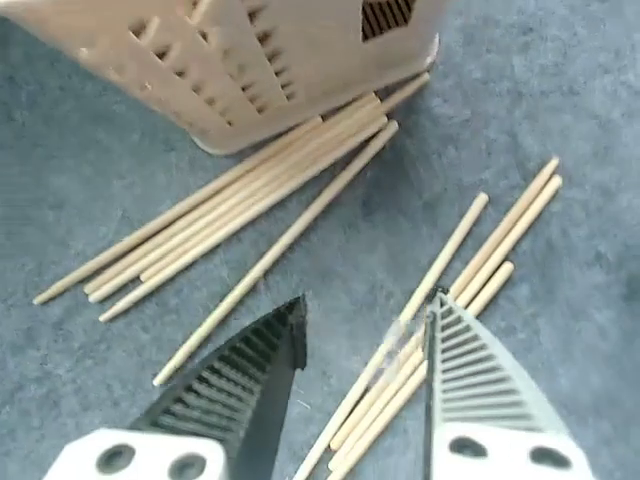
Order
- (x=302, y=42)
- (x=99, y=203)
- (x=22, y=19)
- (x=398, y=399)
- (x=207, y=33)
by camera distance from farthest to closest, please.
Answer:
1. (x=99, y=203)
2. (x=398, y=399)
3. (x=302, y=42)
4. (x=207, y=33)
5. (x=22, y=19)

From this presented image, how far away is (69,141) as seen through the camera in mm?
265

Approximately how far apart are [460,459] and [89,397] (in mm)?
244

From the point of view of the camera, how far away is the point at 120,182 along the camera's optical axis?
0.260 metres

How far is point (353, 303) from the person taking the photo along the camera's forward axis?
0.791 ft

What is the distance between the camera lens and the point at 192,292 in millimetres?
251

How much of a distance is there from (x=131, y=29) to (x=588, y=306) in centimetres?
23.3

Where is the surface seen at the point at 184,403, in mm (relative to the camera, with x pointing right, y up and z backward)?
(-27, -33, -90)

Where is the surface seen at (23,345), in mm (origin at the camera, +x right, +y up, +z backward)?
(-171, -62, -261)

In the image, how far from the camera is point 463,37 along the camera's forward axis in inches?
9.63

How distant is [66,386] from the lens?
0.842 ft

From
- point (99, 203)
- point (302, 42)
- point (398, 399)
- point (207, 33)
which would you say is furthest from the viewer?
point (99, 203)

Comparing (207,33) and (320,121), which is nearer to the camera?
(207,33)

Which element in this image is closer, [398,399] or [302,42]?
[302,42]

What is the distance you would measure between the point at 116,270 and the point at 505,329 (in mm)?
211

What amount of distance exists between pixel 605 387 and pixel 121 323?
25.7 cm

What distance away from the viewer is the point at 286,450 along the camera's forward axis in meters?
0.241

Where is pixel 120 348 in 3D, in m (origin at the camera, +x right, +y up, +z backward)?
(-0.112, -0.062, -0.254)

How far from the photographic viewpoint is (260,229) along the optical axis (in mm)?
249

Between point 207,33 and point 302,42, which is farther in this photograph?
point 302,42

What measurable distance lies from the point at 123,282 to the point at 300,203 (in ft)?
0.353

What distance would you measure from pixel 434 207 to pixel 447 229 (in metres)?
0.013

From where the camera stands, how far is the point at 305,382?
0.242 metres
